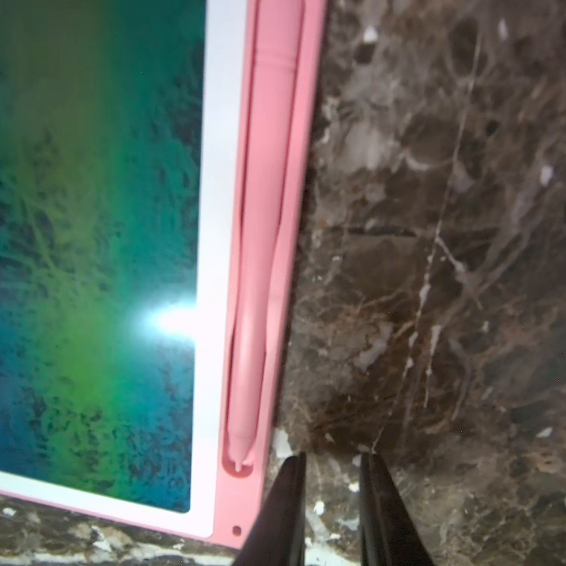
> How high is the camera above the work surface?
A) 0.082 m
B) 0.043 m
A)
